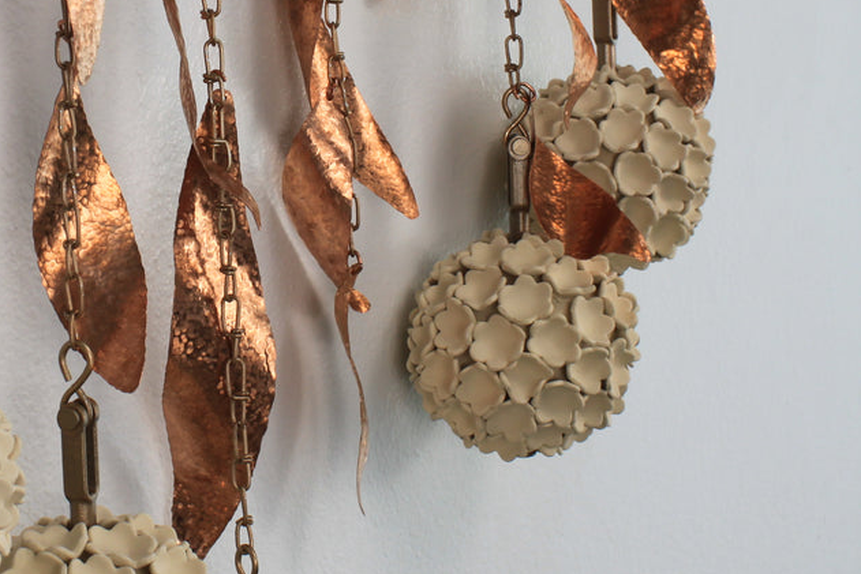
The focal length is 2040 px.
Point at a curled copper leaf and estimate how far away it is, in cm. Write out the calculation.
Location: (210, 351)
Edge pixels: (206, 552), (219, 102)
Size in the image = √((219 − 206)² + (552 − 102)²) = 450 px
True size ≈ 14.8 cm
Distance from the camera = focal length × true size ÷ size in the image = 2040 × 14.8 ÷ 450 = 67.1 cm
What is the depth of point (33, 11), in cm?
64.6
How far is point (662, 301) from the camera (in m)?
0.90
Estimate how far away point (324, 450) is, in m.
0.74
